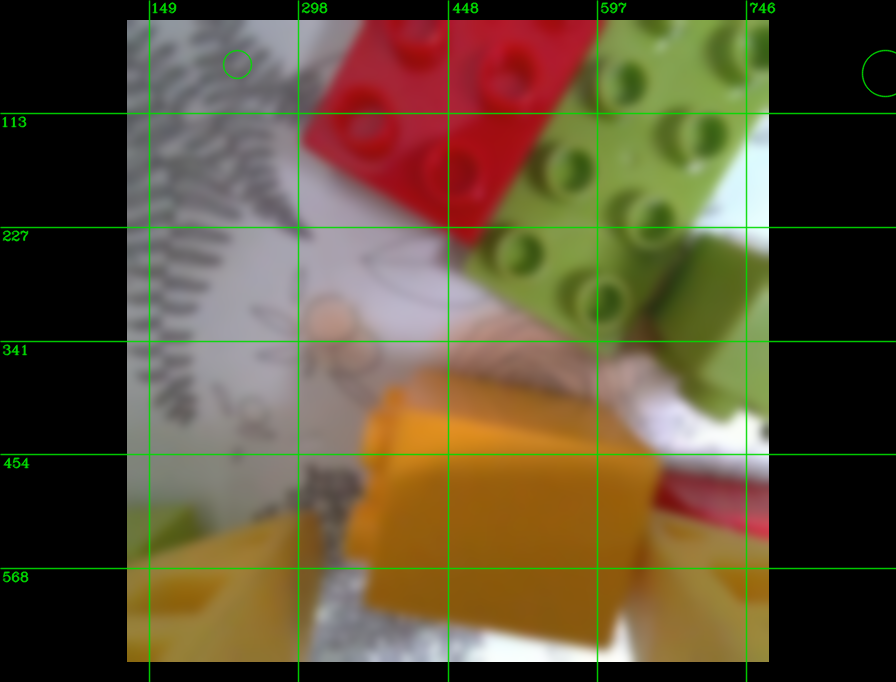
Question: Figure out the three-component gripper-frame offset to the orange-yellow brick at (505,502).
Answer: 5 millimeters right, 19 millimeters up and 13 millimeters back.

